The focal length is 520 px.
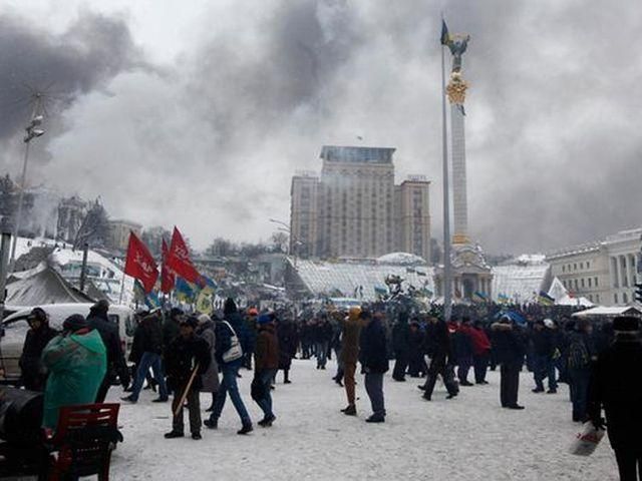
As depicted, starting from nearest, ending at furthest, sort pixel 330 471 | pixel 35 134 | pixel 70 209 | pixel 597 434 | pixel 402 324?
pixel 597 434 → pixel 330 471 → pixel 402 324 → pixel 35 134 → pixel 70 209

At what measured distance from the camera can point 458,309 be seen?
44656 mm

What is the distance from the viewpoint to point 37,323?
706 centimetres

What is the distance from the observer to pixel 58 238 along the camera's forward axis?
77812 mm

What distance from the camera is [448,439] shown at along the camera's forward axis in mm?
7363

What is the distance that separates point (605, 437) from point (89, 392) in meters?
7.42

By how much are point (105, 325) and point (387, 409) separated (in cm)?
556

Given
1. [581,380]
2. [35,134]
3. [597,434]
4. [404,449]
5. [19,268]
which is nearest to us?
[597,434]

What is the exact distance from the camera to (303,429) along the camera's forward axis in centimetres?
790

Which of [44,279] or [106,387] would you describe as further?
[44,279]

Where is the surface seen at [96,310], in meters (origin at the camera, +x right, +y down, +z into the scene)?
(-2.99, 0.93, 7.00)

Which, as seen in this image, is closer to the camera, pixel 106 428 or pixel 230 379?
pixel 106 428

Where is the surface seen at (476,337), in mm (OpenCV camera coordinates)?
(4188, 2599, 14086)

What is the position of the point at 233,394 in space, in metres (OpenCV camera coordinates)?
(-1.27, 2.22, 7.57)

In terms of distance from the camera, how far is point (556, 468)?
5961 millimetres

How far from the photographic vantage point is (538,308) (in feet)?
141

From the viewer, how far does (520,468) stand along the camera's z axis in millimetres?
5938

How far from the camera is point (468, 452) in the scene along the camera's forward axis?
6.63 m

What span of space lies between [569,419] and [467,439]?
296 centimetres

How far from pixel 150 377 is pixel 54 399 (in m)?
7.61

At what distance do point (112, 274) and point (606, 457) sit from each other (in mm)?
46430

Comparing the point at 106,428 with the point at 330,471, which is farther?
the point at 330,471

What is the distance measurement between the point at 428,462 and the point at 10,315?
10.8m
